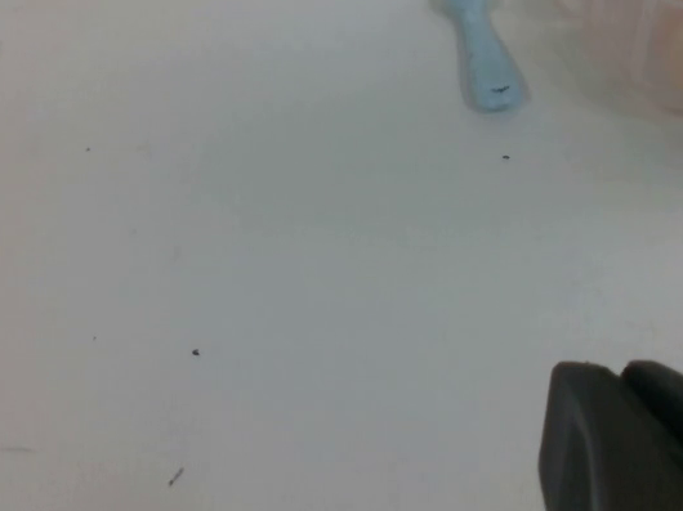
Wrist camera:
[request] How far off is the blue spoon at pixel (482, 59) from the surface at (382, 261)?
[reply] 6.4 inches
[request] Judging from the image, how far is the surface at (639, 195) from the surface at (271, 16)?
[reply] 10.8 inches
[request] Which is nearer in depth, the surface at (382, 261) or the blue spoon at pixel (482, 59)?
[reply] the surface at (382, 261)
[request] Relative to the camera, is the surface at (315, 447) farther off than the surface at (179, 18)?
[reply] no
[request] Less than 4.7 inches between the lens and the surface at (284, 380)?
[reply] no
[request] Distance of the surface at (639, 195) from the lens?
[reply] 14.5 inches
